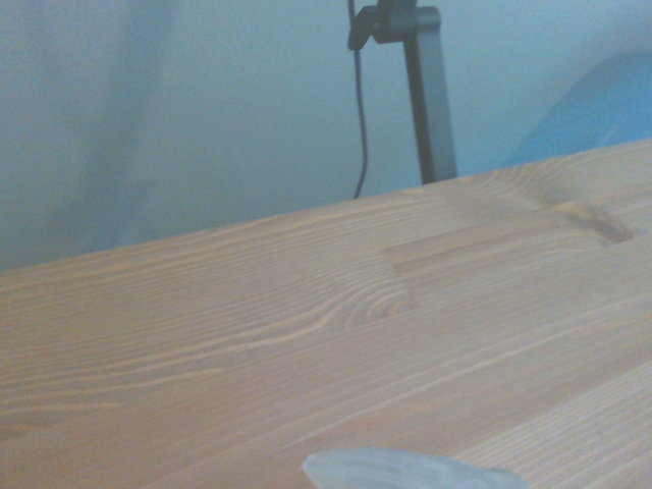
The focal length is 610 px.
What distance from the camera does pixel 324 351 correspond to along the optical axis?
30.9 centimetres

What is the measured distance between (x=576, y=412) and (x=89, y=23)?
479 millimetres

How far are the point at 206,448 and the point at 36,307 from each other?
0.333 feet

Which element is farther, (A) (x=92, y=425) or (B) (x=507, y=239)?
(B) (x=507, y=239)

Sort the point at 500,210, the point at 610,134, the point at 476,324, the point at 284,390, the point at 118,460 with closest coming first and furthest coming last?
1. the point at 118,460
2. the point at 284,390
3. the point at 476,324
4. the point at 500,210
5. the point at 610,134

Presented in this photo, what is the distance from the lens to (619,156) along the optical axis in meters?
0.49

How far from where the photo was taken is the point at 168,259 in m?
0.32

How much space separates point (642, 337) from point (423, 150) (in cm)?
20.8

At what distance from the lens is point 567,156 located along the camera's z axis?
471 millimetres

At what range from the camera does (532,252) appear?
1.292ft

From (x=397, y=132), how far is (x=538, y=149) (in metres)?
0.32

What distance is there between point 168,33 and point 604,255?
41.4 cm

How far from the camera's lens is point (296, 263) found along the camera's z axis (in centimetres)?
33.8

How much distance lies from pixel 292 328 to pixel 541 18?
627 millimetres

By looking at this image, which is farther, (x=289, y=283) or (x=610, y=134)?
(x=610, y=134)

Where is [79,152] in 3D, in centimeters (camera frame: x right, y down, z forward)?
(-24.5, -10.1, 62.7)

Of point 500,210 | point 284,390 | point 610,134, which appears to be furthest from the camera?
point 610,134

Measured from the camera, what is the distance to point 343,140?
0.78 m

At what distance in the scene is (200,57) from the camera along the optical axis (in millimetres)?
600

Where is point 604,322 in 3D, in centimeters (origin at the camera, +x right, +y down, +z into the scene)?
(16.9, 4.2, 37.2)

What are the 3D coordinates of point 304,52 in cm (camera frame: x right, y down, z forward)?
(-2.0, -20.8, 64.6)

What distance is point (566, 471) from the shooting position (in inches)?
11.94

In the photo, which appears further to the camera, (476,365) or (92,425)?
(476,365)
